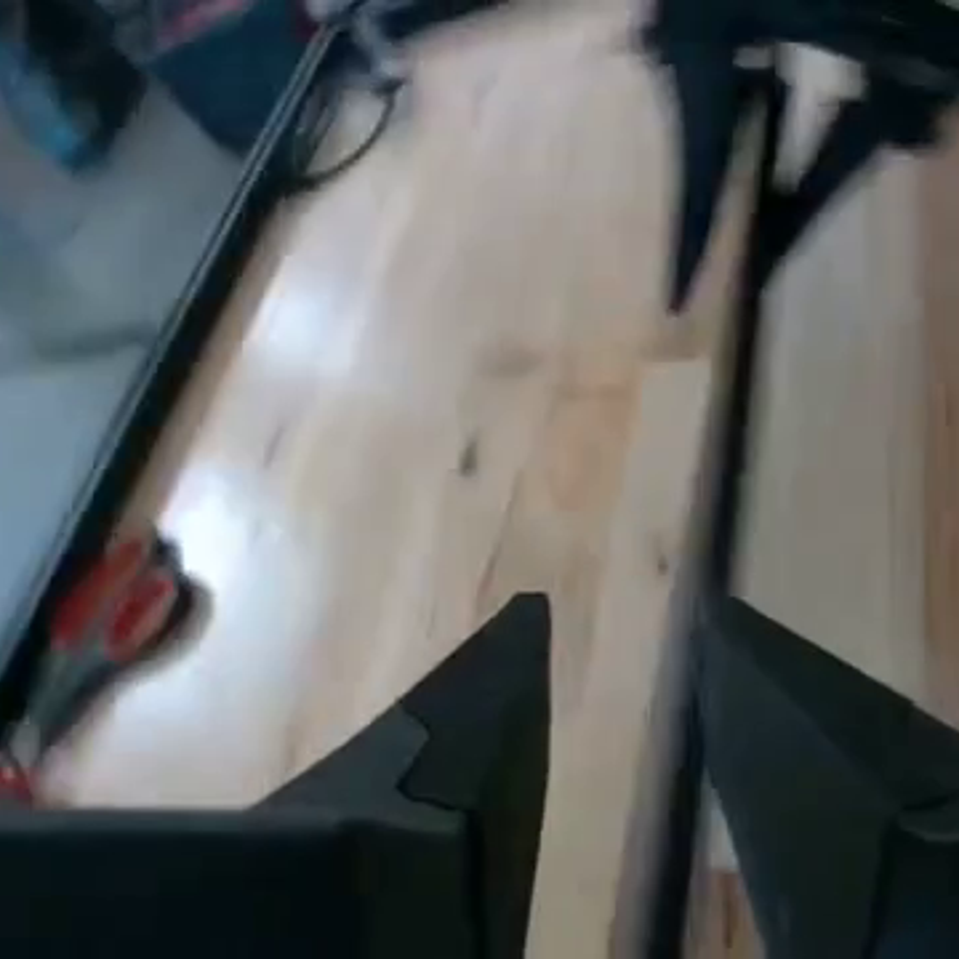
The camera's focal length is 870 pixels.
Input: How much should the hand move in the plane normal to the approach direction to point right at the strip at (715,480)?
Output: Right 1.9 in, then down 1.8 in
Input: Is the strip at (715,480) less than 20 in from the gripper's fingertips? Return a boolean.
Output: True
